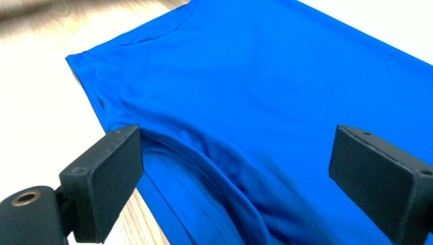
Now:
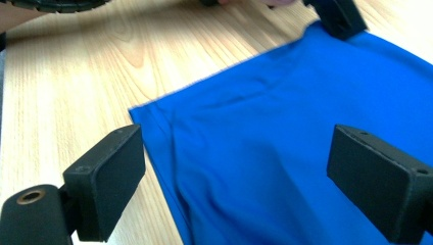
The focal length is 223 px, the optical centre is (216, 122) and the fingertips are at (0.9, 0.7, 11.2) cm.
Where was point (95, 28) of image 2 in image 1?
[39, 9]
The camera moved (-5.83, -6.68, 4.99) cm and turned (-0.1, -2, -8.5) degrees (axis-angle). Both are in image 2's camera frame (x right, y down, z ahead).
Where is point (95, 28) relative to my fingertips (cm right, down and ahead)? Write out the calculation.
Same point in image 1: (39, 9)
Lens distortion: small
Corrected for the turn = (39, 9) rotated by (0.1, 2, 8.5) degrees = (69, -12)
Shift in y = -12 - 28 = -40 px
Pixels from centre = -12 - 122 = -134 px
Depth = (focal length × move down - pixels from centre × move ahead) / shift = (223 × (-6.68) - (-134) × 4.99) / (-40) = (-1489.64 - (-668.66)) / (-40) = -820.98 / (-40) = 20.5 cm
Right of the camera ≈ -11.2 cm
Down from the camera ≈ -8.8 cm
From the fingertips = (right, down, depth) - fingertips = (-11.2, -8.8, 20.5) - (0.9, 0.7, 11.2) = (-12.1, -9.5, 9.3) cm
Would closing now pinch that exact spot? no
